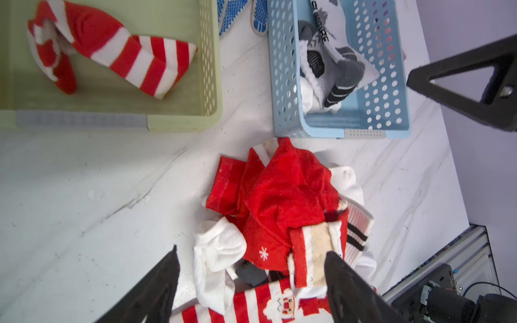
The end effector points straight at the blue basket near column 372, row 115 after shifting 21.9 cm right and 0.4 cm up.
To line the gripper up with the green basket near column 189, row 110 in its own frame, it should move 8.6 cm left and 3.3 cm up.
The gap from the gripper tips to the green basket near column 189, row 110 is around 20.3 cm.
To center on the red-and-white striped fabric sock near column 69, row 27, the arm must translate left.
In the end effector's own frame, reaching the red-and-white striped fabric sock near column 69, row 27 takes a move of 17.2 cm left, 11.4 cm up and 13.9 cm forward.
